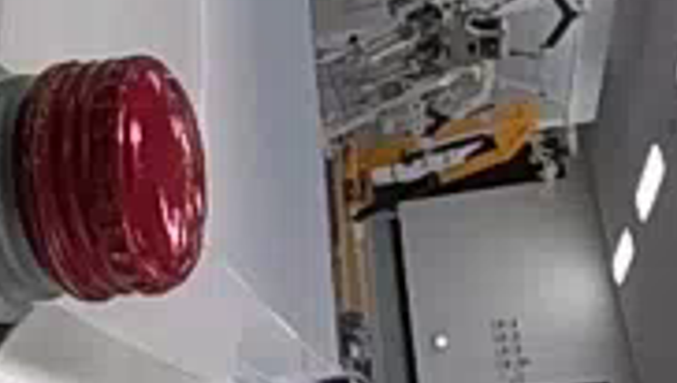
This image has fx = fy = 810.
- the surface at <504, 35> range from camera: 409.2cm
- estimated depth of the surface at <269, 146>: 58.3cm
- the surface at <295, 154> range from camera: 57.6cm
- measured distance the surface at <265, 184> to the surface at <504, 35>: 370.0cm
